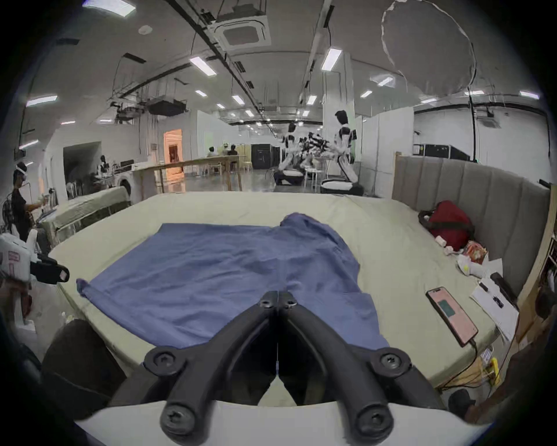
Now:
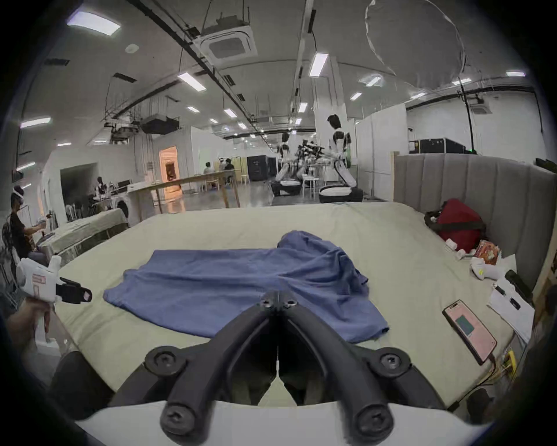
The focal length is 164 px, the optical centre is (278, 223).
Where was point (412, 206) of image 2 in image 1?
[409, 205]
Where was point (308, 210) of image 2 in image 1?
[310, 197]
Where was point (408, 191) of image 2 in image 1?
[405, 190]
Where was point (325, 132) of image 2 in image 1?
[332, 126]
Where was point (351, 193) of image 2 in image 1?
[352, 188]
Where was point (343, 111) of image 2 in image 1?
[351, 107]
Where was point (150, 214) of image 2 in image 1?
[152, 193]
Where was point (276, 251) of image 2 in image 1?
[279, 229]
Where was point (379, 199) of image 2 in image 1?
[378, 196]
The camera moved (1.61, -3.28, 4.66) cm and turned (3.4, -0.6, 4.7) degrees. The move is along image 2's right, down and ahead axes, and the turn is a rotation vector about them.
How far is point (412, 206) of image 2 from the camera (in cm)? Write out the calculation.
Match in image 1: (409, 205)
Lens distortion: too large to triangulate
Estimated depth ~ 78.6 cm
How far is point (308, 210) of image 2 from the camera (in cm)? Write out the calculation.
Match in image 1: (310, 197)
Lens distortion: small
With the camera's turn undone = (310, 197) rotated by (-3.4, 0.6, -4.7) degrees = (310, 204)
Disparity in y = 204 - 210 = -6 px, too small to triangulate
Estimated depth ~ 96.3 cm
